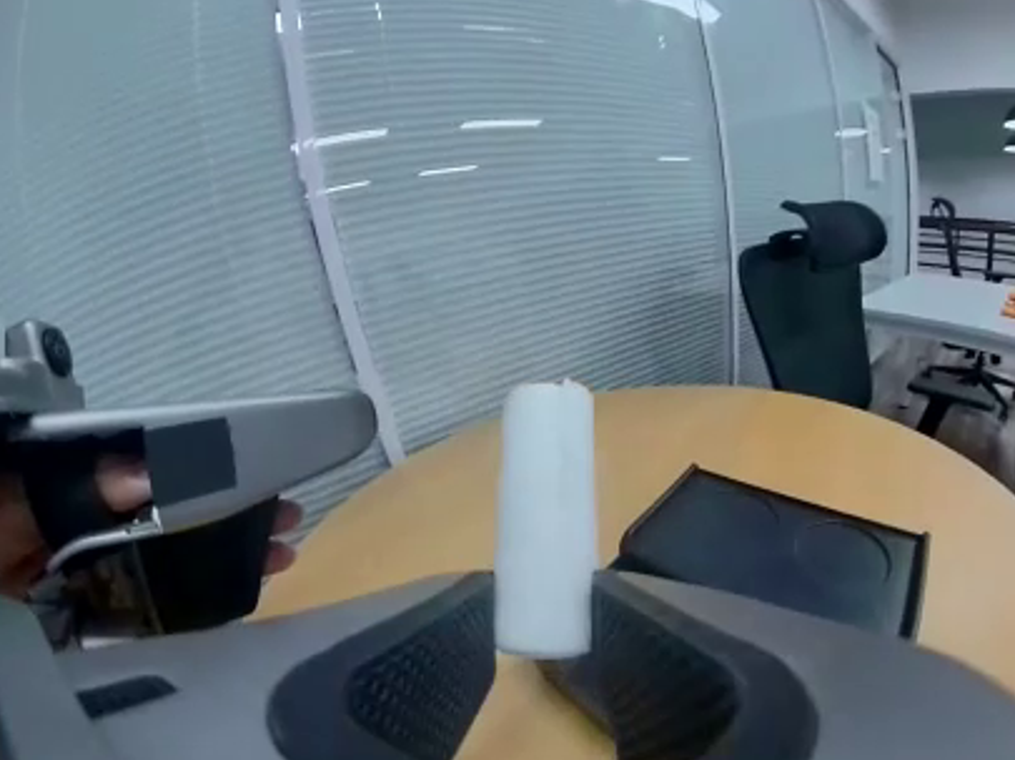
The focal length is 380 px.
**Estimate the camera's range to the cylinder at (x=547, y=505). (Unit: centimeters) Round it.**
12 cm.

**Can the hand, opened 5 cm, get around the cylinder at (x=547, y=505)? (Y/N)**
Y.

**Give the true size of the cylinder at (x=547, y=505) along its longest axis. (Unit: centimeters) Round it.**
9 cm.

